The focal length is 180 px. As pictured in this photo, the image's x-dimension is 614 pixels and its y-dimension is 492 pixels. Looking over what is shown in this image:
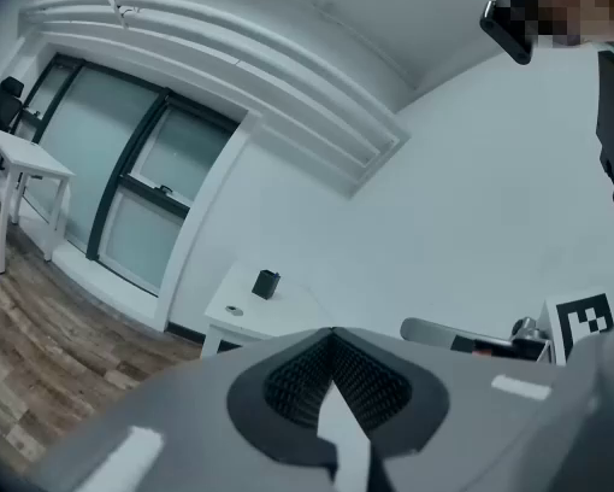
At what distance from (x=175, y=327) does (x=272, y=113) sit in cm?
176.9

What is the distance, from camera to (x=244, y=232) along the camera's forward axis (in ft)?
4.221

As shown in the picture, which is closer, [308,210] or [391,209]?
[391,209]

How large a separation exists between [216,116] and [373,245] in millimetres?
1661

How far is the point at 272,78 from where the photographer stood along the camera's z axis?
106.0cm

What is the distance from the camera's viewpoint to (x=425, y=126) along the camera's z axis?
2.949 feet

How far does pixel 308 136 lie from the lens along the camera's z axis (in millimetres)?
1334

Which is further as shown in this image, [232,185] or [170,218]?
[170,218]

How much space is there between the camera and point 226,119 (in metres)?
1.361

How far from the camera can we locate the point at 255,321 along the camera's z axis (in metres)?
0.641

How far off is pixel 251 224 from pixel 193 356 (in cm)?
105.7

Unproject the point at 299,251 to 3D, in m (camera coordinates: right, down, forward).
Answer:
(-0.061, 0.042, 1.403)

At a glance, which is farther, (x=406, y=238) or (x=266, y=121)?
(x=266, y=121)

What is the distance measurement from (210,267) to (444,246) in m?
1.381

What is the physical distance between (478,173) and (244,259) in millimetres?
1419

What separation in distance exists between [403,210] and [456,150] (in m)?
0.400

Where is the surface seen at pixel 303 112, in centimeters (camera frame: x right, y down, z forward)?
(-5.4, -105.5, 125.7)

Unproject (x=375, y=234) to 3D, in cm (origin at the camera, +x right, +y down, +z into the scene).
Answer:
(38.2, -6.5, 97.1)

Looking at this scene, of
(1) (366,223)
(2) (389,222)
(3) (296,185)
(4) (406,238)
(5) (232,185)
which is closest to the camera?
(4) (406,238)

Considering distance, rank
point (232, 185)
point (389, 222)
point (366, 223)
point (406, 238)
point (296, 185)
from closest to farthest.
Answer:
point (406, 238)
point (389, 222)
point (366, 223)
point (232, 185)
point (296, 185)

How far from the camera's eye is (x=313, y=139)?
1346 mm

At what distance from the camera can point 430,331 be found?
163mm

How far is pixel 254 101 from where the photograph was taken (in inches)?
45.47
